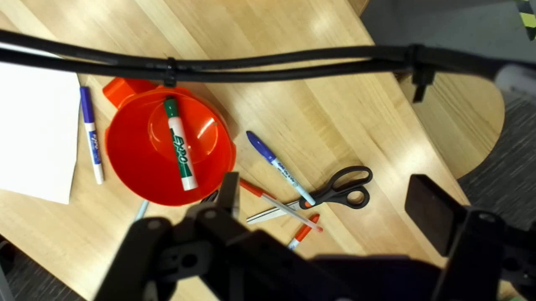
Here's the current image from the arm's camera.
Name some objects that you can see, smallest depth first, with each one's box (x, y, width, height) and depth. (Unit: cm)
- green expo marker: [164, 96, 34, 95]; 38.2 cm
- blue marker: [80, 87, 24, 97]; 39.3 cm
- red plastic bowl: [106, 87, 130, 119]; 39.8 cm
- white paper sheet: [0, 63, 80, 141]; 39.9 cm
- blue marker: [246, 131, 69, 75]; 42.3 cm
- black scissors: [246, 166, 127, 58]; 44.3 cm
- red pen: [240, 179, 83, 53]; 44.8 cm
- red marker: [288, 214, 32, 36]; 47.6 cm

